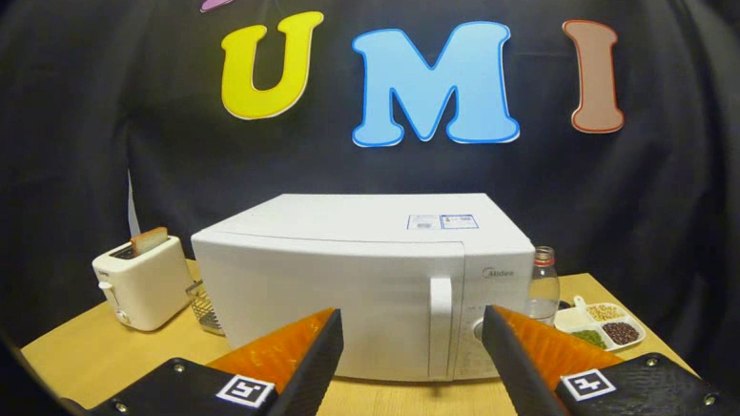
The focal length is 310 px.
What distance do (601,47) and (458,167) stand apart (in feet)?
1.53

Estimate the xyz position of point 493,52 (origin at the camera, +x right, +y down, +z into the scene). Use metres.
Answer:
(0.246, -0.366, 0.532)

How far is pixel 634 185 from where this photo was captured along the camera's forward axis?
49.9cm

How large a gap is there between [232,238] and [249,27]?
0.72 m

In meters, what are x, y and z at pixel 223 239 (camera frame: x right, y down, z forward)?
(-0.167, 0.043, 0.327)

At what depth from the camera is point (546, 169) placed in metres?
0.56

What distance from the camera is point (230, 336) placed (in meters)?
0.37

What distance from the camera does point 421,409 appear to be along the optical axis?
0.972 ft

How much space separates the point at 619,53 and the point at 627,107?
148mm

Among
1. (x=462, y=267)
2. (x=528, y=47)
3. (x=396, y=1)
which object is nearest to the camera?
(x=462, y=267)

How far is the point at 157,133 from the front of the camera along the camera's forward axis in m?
0.79

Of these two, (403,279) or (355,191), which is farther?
(355,191)

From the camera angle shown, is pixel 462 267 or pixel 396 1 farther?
pixel 396 1

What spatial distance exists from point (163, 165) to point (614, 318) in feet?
3.89

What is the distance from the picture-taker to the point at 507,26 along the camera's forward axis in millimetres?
511

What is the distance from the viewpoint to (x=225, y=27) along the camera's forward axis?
69.9 centimetres

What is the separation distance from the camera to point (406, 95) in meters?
0.60

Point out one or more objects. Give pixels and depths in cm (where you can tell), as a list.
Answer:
- clear bottle [544, 285]
- white microwave [358, 281]: 29.6 cm
- white toaster [142, 281]
- wire basket [207, 309]
